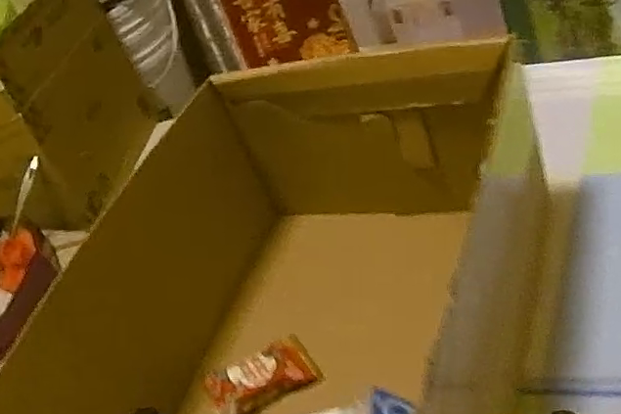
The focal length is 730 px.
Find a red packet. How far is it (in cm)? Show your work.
Position in the image: (263, 368)
Edges: (214, 409), (307, 352)
Size in pixels = √((307 - 214)² + (409 - 352)²) = 109 px
Physical size ≈ 6.6 cm
Depth = focal length · physical size / size in pixels = 730 · 6.6 / 109 = 44.2 cm
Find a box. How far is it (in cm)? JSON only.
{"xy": [141, 244], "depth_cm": 42.4}
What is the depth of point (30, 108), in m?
1.131
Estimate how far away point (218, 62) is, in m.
1.764
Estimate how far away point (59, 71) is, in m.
1.224
